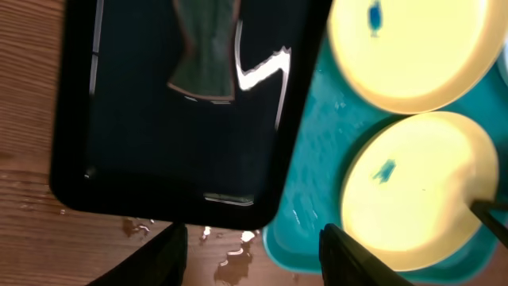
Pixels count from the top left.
Approach-axis distance from fingertips to the turquoise tray @ (341, 121), please. I need it in cm. No need to be exact. Leave out the unit.

18

Find the offset of the smudged plate @ (417, 48) from the fingertip point, expressed in the gripper frame. I need it in cm. No need to be exact. Leave out the unit. Count left and down and forward as positive.

(-16, -5, 20)

From the wrist camera, does the turquoise tray @ (341, 121) show up left or right of the gripper?

right

